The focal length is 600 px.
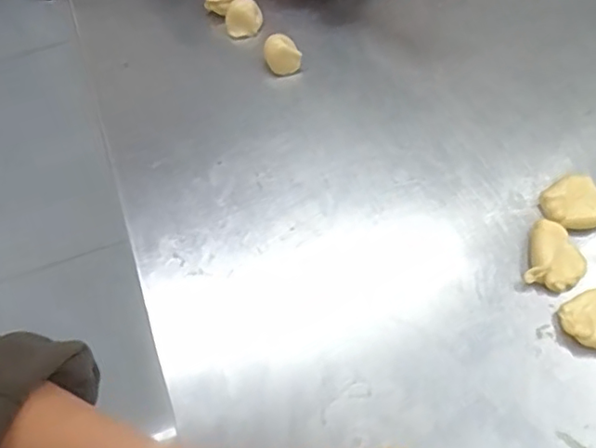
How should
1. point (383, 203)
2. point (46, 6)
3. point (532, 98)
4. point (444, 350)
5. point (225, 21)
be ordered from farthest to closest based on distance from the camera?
1. point (46, 6)
2. point (225, 21)
3. point (532, 98)
4. point (383, 203)
5. point (444, 350)

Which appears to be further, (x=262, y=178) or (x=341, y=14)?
(x=341, y=14)

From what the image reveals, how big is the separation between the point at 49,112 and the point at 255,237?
4.841 ft

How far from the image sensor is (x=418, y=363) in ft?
1.334

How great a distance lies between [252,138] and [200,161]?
5.0cm

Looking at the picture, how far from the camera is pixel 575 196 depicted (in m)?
0.454

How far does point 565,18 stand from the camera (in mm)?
581

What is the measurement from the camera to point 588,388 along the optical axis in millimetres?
393

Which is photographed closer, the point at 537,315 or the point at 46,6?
the point at 537,315

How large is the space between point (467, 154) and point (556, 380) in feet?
0.625

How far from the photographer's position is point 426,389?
39.7 cm

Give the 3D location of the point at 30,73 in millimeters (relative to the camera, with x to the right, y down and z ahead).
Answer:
(-772, -432, 1686)

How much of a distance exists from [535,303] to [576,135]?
0.168m

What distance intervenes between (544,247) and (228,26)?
36.4 centimetres

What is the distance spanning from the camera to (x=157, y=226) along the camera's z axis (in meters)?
0.473

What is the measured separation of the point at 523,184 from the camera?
0.479 m

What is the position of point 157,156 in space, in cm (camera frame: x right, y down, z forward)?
(-12.3, -5.9, 51.6)

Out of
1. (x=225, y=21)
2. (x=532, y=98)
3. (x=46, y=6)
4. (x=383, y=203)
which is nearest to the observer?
(x=383, y=203)

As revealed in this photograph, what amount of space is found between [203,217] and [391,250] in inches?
5.92

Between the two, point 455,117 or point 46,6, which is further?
point 46,6

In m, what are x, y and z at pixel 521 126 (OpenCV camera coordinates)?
(0.191, -0.083, 0.512)

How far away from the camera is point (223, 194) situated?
0.487 metres

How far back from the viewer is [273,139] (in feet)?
1.689
